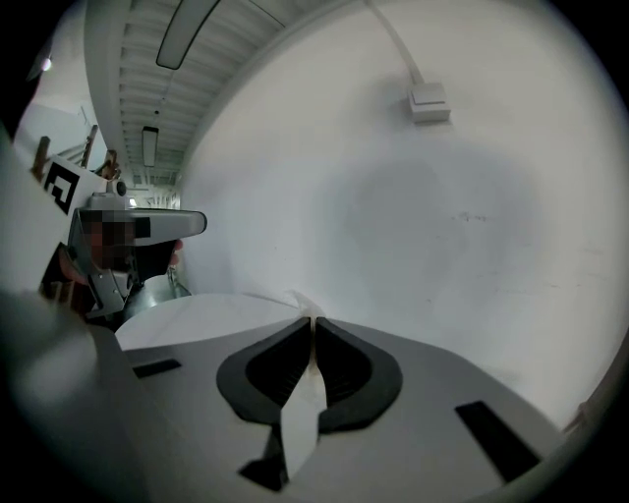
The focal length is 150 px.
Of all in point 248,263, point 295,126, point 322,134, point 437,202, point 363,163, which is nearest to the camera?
point 437,202

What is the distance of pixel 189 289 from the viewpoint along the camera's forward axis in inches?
80.41

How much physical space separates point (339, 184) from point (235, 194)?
591 mm

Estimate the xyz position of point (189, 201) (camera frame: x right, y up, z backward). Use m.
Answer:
(-1.495, 0.551, -1.417)

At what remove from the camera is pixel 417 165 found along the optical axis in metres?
0.266

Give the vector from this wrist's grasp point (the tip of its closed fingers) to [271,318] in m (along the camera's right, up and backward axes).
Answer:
(-0.142, -0.186, -0.363)

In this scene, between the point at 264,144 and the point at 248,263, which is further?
the point at 248,263

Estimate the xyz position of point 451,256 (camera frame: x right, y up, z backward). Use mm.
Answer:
(286, -18, -251)

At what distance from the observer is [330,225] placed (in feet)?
1.339

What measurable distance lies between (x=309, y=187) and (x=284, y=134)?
25.6 centimetres

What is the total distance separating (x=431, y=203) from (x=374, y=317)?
0.311m

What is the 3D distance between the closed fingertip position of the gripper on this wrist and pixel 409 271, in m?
0.298

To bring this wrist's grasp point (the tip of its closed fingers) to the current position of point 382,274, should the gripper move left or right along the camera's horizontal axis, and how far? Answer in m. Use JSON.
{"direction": "right", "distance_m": 0.171}

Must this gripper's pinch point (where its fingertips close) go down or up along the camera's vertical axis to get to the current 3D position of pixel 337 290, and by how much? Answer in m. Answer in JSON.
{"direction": "down", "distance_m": 0.069}

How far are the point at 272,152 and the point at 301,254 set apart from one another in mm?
411

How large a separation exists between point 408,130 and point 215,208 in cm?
108.4

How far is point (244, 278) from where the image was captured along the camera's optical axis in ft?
2.401

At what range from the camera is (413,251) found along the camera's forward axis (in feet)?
0.977

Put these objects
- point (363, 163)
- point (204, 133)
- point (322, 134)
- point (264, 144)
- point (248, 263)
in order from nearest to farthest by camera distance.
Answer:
point (363, 163) < point (322, 134) < point (264, 144) < point (248, 263) < point (204, 133)

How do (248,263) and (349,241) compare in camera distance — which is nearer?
(349,241)

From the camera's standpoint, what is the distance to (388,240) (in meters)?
0.326

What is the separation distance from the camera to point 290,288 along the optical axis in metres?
0.537

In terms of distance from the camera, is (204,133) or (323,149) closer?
(323,149)

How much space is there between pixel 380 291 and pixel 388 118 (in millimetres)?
434

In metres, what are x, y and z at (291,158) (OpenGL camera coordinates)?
(-0.082, 0.305, -0.460)

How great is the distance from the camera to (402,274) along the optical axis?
31.6 centimetres

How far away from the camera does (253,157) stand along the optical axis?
0.588 metres
